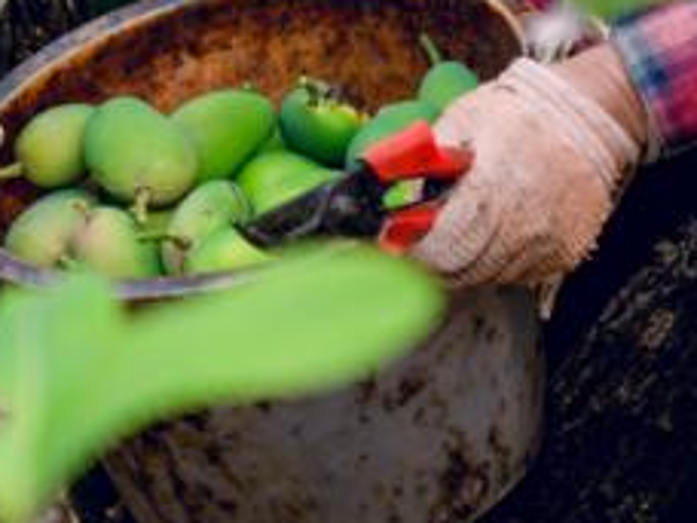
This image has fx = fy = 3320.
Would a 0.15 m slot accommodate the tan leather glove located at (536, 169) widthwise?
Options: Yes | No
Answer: Yes
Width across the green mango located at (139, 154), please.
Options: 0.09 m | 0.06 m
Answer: 0.06 m
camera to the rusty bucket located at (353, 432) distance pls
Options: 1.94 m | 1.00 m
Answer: 1.94 m
